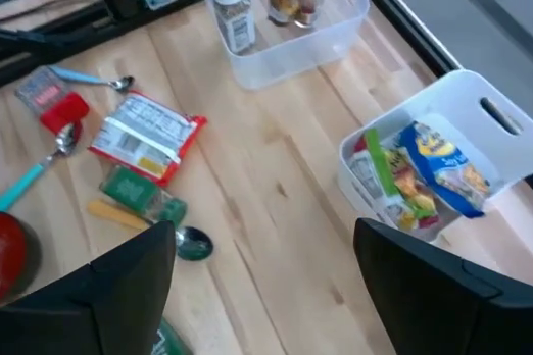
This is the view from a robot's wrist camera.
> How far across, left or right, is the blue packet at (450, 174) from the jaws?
right 20.1 cm
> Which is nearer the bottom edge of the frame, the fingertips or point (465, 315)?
point (465, 315)
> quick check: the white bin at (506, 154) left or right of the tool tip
right
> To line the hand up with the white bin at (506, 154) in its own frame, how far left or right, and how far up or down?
right 30.4 cm, down 5.2 cm
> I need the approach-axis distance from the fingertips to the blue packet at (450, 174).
21.9 cm
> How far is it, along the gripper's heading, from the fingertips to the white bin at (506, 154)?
28.0 cm
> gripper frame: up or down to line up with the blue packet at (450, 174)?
down
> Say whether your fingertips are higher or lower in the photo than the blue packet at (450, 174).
lower
